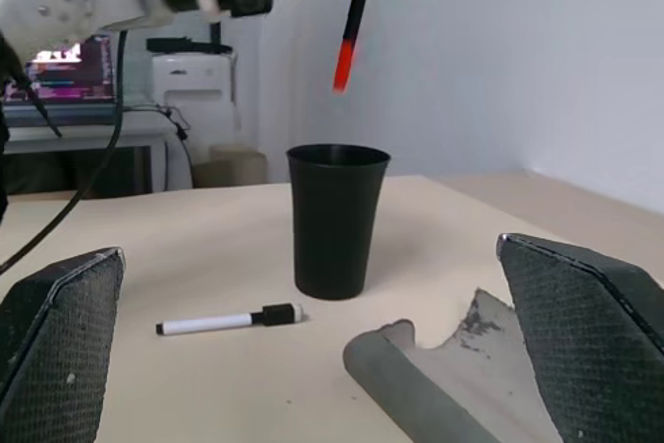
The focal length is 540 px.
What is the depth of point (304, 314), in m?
0.42
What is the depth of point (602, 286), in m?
0.07
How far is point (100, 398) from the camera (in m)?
0.09
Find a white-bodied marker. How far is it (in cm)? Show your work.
Location: (274, 314)
Edge pixels: (156, 328), (303, 312)
Apparent span = sqrt((303 - 156)^2 + (328 - 312)^2) = 148 px
Physical span ≈ 11.0 cm
Depth = focal length * physical span / apparent span = 540 * 11.0 / 148 = 40.1 cm
